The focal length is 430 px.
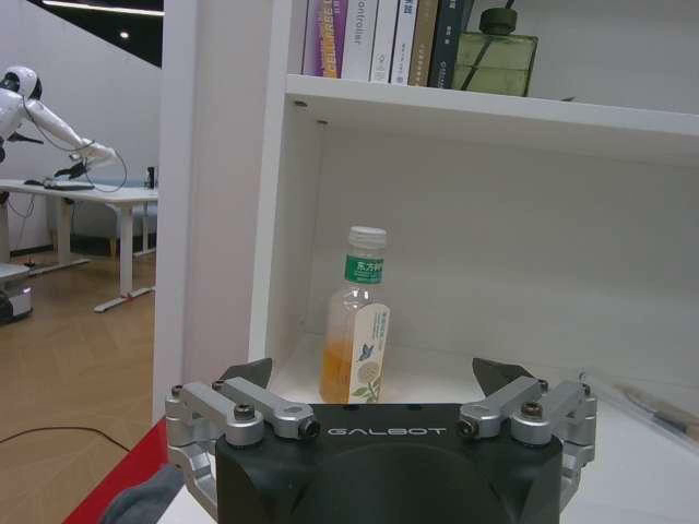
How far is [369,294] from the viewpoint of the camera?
1.505 feet

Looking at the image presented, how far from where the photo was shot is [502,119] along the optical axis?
1.377 ft

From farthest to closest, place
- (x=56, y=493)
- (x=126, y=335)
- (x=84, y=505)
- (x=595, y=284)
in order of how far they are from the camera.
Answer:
(x=126, y=335) → (x=56, y=493) → (x=595, y=284) → (x=84, y=505)

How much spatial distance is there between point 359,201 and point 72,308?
278.6 cm

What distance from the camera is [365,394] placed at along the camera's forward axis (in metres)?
0.474

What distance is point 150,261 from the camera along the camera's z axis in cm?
396.3

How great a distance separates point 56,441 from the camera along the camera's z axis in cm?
149.7

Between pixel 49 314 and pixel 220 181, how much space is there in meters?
2.531

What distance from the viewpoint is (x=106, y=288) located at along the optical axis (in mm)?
3184

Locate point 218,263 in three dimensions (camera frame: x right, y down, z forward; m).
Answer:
(-0.220, -0.006, 0.719)

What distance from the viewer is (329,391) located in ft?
1.596

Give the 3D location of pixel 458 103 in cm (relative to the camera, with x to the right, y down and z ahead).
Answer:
(10.0, -15.3, 39.8)

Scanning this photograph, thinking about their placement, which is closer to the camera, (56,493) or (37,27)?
(56,493)

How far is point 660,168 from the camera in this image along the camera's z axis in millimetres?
606

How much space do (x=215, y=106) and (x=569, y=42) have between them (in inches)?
20.65

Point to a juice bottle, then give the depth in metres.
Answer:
(358, 333), 0.452 metres

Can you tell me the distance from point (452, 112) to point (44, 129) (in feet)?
9.019

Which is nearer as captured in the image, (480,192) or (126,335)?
(480,192)
